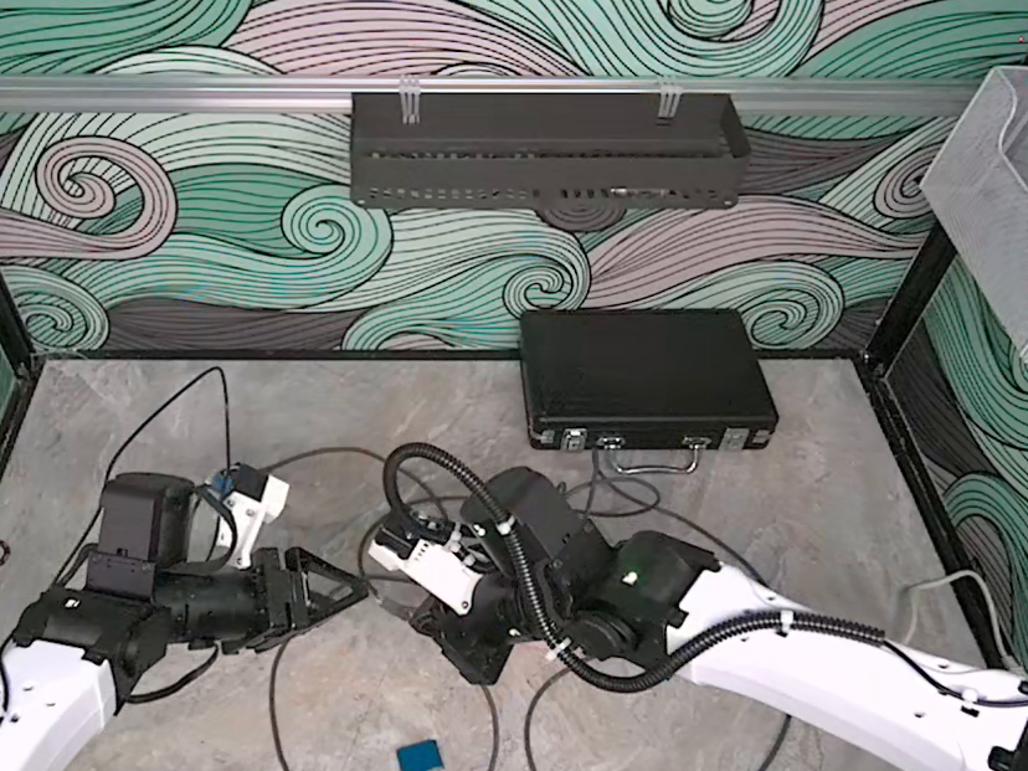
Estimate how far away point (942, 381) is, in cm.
114.5
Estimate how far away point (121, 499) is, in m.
0.63
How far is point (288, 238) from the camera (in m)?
1.15
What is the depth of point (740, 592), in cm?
54.3
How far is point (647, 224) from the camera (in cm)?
112.8
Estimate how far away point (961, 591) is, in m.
1.03
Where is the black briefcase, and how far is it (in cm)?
(569, 359), 122.5 cm
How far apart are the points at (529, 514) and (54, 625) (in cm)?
31.4
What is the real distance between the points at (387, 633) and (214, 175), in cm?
56.7
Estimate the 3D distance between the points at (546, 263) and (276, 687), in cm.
63.2
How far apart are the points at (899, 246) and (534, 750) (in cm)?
79.8
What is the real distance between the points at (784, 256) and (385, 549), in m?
0.76
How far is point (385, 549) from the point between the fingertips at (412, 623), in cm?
11.8
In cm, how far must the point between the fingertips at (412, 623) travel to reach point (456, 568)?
12.1
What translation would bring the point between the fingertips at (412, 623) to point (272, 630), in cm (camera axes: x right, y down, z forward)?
-10.5, -1.9, -11.1
